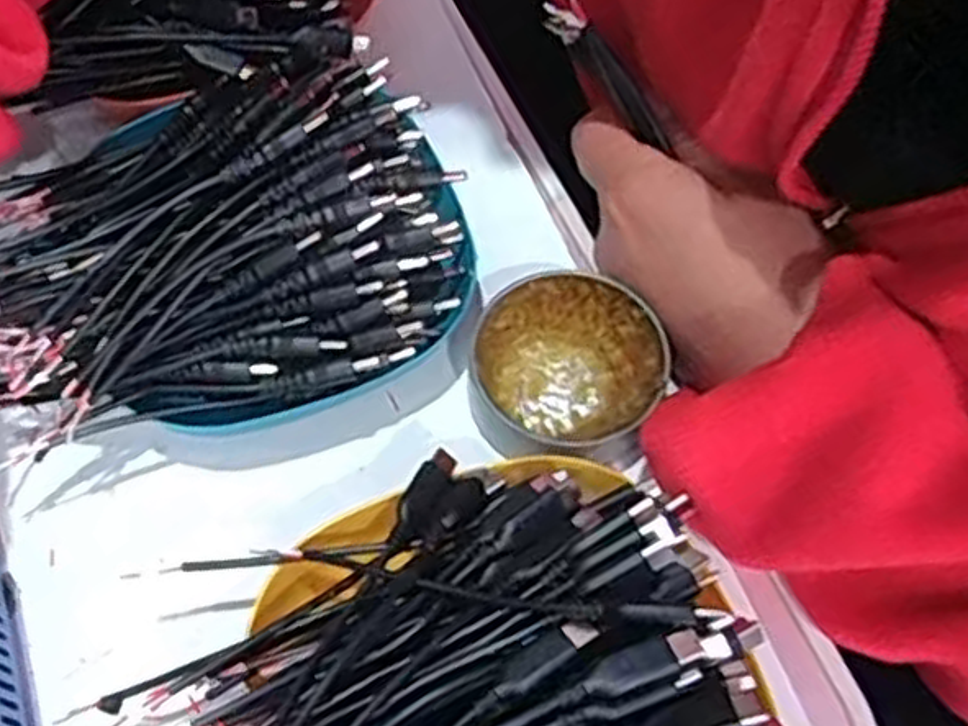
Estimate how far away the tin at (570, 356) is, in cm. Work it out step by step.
Endpoints: (469, 367), (672, 367)
Actual span ≈ 7.0 cm
Apparent span = 672 − 469 = 203 px
Focal length ≈ 1030 px
Distance from the camera = focal length × actual span / apparent span = 1030 × 7.0 / 203 = 35.5 cm
